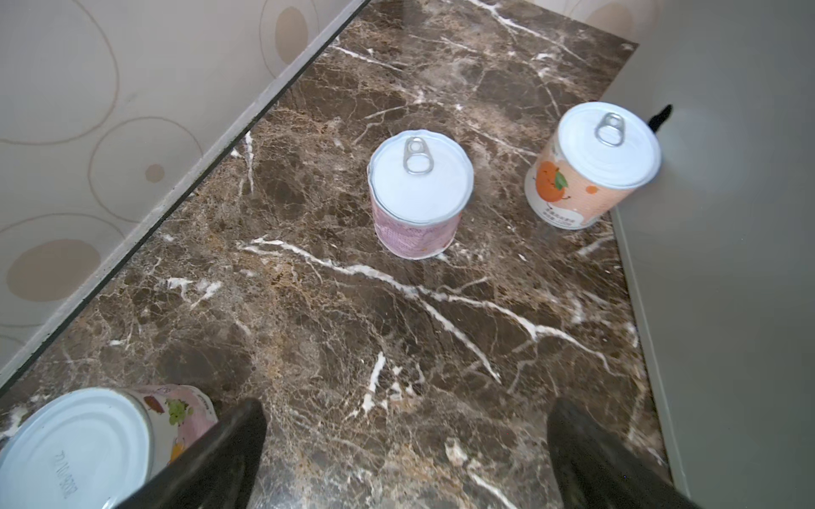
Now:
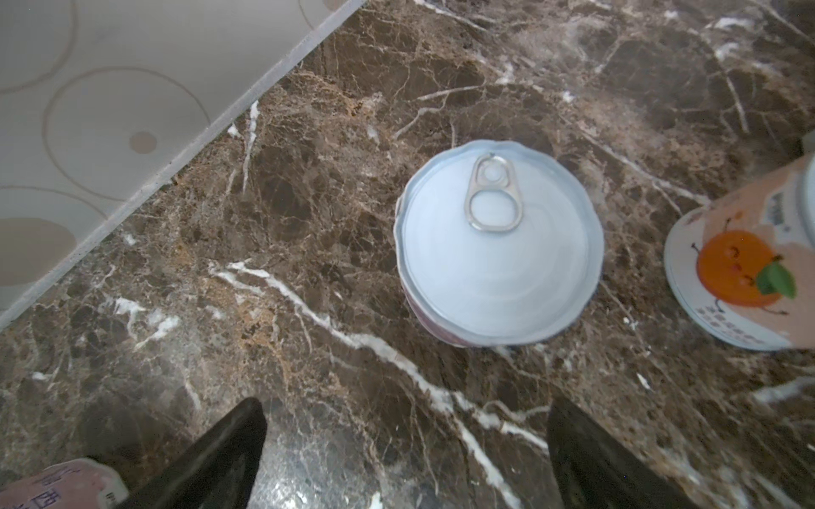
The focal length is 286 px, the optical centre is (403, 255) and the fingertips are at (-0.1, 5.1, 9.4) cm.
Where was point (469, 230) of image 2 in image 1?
[407, 175]
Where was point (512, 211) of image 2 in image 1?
[428, 163]
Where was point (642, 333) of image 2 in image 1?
[518, 232]
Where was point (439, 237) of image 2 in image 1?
[393, 181]
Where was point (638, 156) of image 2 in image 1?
[503, 136]
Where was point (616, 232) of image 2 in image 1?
[497, 181]
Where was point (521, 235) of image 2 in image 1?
[434, 174]
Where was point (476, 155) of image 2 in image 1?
[405, 139]
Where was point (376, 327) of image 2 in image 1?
[363, 260]
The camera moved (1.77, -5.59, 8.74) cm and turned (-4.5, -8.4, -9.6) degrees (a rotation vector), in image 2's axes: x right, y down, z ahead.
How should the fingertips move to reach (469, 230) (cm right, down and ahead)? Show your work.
Match in image 1: (407, 175)
Lens distortion: small, but non-square pixels can throw off triangulation
Depth by eye ~ 10.7 cm
Right of the camera = (x - centre x) * depth / focal length = (469 - 403) * 10.7 / 286 = 2.5 cm
Down from the camera = (y - centre y) * depth / focal length = (230 - 255) * 10.7 / 286 = -0.9 cm
From the fingertips = (right, down, depth) - fingertips = (2.5, -0.9, 10.7) - (-0.1, 5.1, 9.4) = (2.6, -6.0, 1.3) cm
Would closing now pinch that exact spot? no
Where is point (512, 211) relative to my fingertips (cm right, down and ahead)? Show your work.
Match in image 1: (428, 163)
Lens distortion: small, but non-square pixels can throw off triangulation
Depth by eye ~ 10.8 cm
Right of the camera = (x - centre x) * depth / focal length = (512 - 403) * 10.8 / 286 = 4.1 cm
Down from the camera = (y - centre y) * depth / focal length = (211 - 255) * 10.8 / 286 = -1.7 cm
From the fingertips = (right, down, depth) - fingertips = (4.1, -1.7, 10.8) - (-0.1, 5.1, 9.4) = (4.2, -6.8, 1.4) cm
Would closing now pinch that exact spot? no
